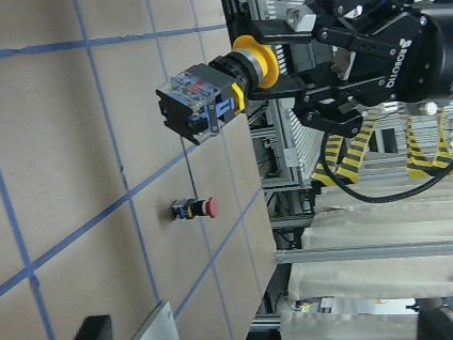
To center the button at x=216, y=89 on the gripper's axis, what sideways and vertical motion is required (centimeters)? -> Left 1.7 centimeters; up 7.6 centimeters
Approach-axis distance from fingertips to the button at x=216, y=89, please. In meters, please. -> 0.210 meters
